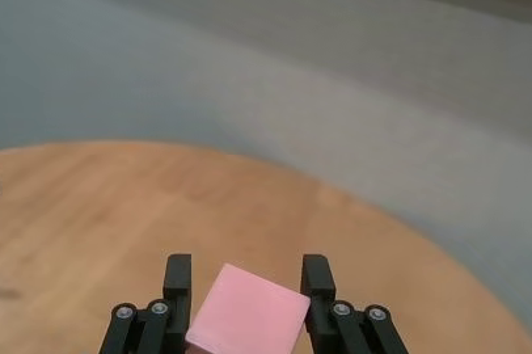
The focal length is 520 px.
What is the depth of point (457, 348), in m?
0.371
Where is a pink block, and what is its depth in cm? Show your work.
Pixel: (245, 327)
Edge pixels: (197, 315), (291, 352)
Apparent span = √((291 − 197)² + (352 − 315)²) = 101 px
True span ≈ 2.7 cm
Distance = focal length × true span / apparent span = 520 × 2.7 / 101 = 13.9 cm
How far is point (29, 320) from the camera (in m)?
0.350
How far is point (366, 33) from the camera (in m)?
0.482
